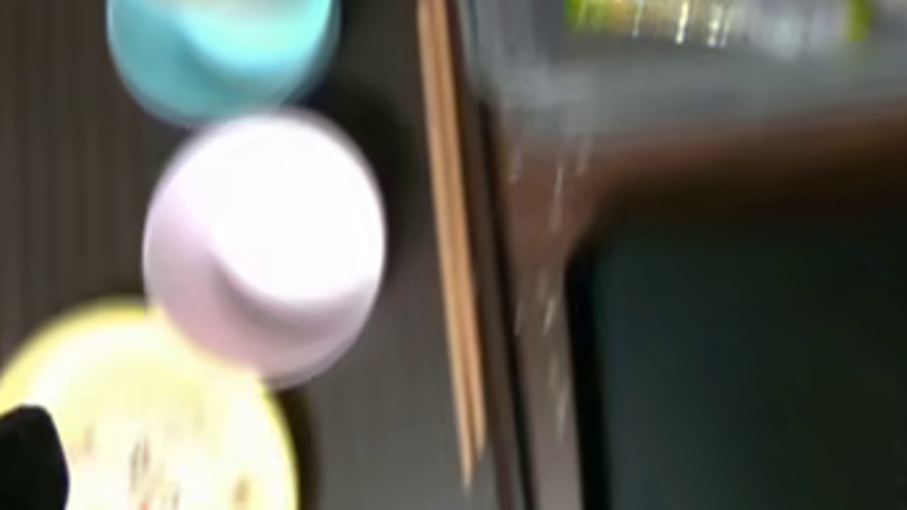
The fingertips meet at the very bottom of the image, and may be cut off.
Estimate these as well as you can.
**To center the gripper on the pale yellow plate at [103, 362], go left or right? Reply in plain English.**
To bring the tool in line with the pale yellow plate at [103, 362], nudge it left.

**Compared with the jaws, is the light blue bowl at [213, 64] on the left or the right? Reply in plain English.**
With the gripper as reference, the light blue bowl at [213, 64] sits to the left.

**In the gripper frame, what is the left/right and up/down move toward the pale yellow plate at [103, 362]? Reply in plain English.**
The sideways and vertical offset from the gripper's axis to the pale yellow plate at [103, 362] is 7.7 inches left and 8.0 inches down.

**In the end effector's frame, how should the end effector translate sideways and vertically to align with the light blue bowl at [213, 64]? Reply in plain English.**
The in-plane displacement from the gripper axis to the light blue bowl at [213, 64] amounts to 5.4 inches left and 2.4 inches down.

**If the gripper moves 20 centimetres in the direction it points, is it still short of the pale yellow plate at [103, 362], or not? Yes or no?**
yes

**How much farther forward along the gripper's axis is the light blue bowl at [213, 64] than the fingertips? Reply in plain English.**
The remaining forward travel before the fingers are even with the light blue bowl at [213, 64] is 14.1 inches.

